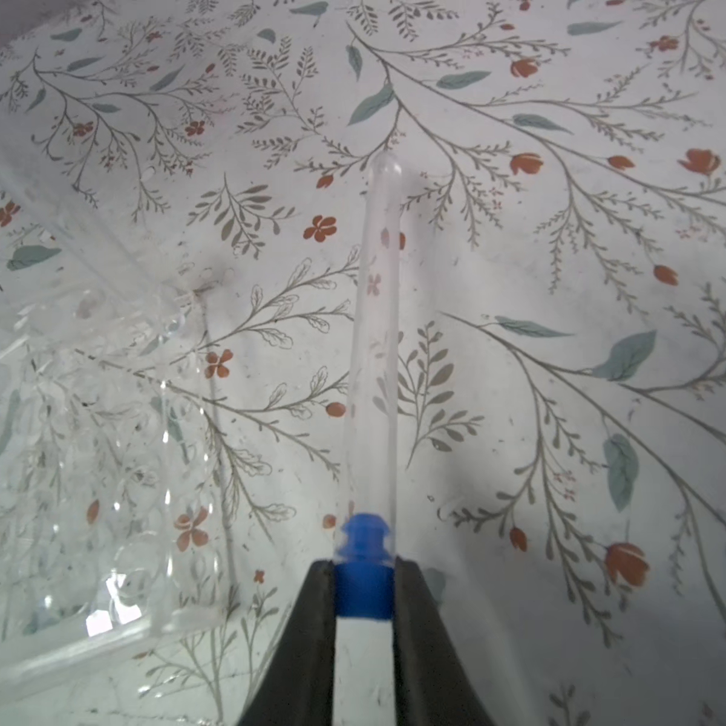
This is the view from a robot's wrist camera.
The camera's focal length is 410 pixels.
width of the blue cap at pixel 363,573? ~0.012 m
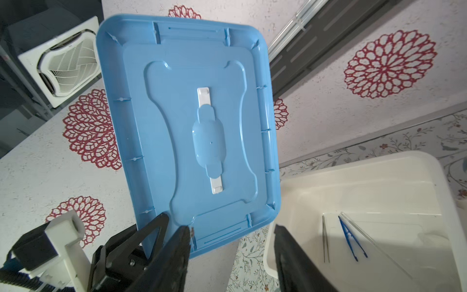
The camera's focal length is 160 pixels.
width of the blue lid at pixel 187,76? ~0.236 m
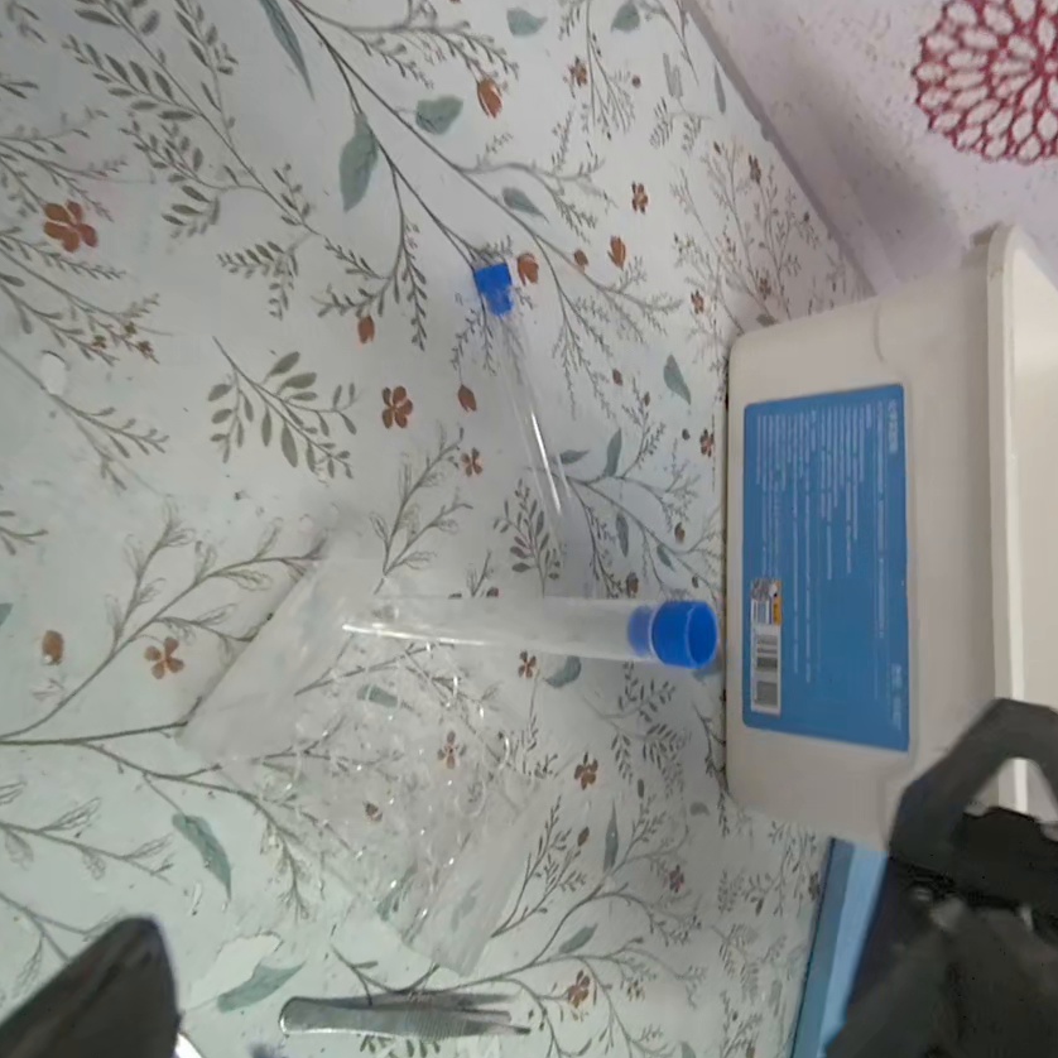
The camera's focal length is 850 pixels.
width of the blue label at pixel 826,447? ~0.095 m
